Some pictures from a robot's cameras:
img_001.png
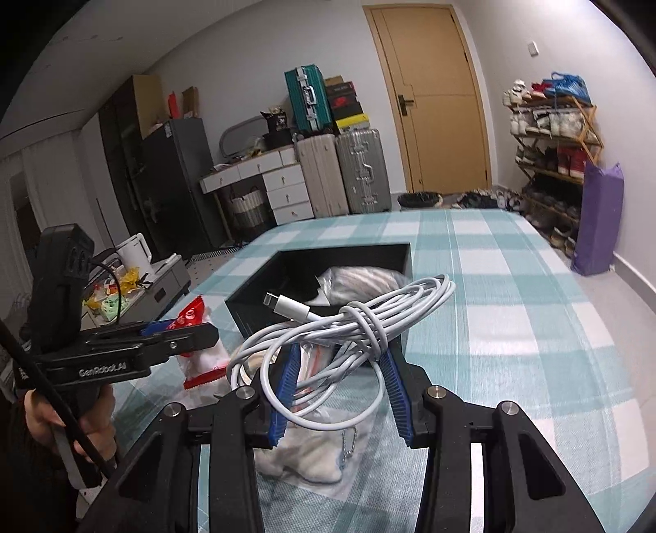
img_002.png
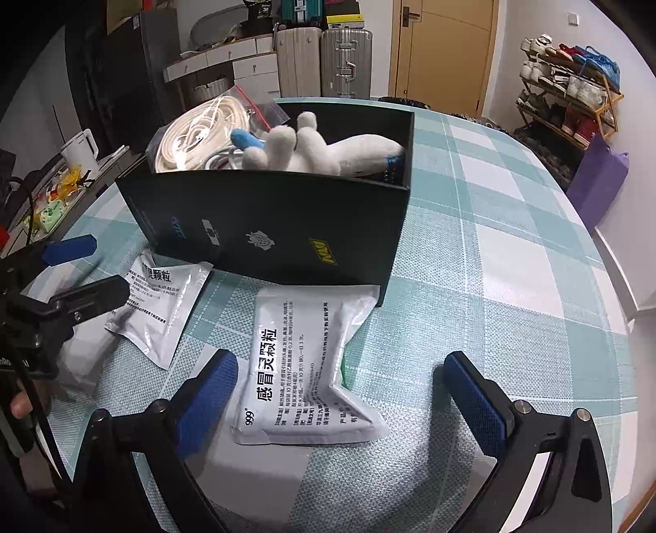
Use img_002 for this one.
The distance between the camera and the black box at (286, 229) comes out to 0.11 metres.
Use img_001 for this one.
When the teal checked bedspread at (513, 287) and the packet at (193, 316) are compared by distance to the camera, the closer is the packet.
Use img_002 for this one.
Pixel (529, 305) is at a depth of 0.14 metres.
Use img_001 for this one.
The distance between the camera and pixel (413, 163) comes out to 2.18 metres.
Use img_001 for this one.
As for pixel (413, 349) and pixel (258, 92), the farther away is pixel (258, 92).
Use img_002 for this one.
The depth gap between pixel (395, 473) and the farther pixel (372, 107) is 0.06 metres.
